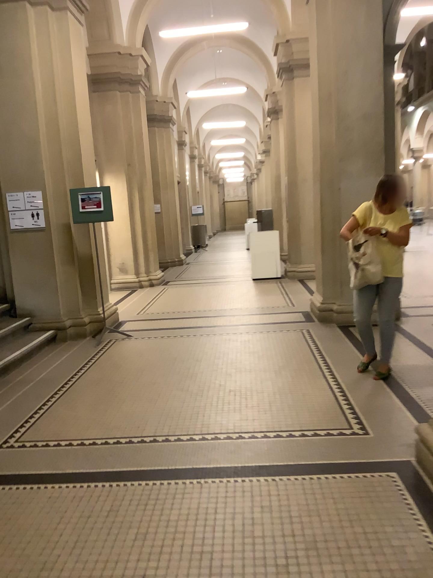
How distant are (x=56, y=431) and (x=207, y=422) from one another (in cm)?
105

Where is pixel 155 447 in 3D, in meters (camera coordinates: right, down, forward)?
(-0.38, 0.99, 3.00)

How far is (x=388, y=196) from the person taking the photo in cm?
384

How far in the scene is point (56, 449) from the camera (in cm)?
306

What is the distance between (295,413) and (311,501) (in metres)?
1.04

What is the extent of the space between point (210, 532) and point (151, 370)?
2398 mm

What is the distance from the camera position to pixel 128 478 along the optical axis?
265cm

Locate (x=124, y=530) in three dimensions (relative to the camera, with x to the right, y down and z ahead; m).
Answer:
(-0.43, 1.12, 2.22)

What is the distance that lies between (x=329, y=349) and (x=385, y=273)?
1.20m

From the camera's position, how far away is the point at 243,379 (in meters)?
4.10

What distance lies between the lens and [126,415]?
3.51 meters

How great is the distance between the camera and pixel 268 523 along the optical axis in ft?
7.22

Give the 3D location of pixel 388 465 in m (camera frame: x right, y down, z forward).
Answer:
(0.92, 0.96, 2.61)

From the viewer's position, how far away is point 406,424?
122 inches

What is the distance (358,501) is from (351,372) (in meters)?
1.88

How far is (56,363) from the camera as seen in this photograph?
4.89m

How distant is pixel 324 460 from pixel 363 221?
6.52 feet

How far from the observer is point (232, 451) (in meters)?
2.88
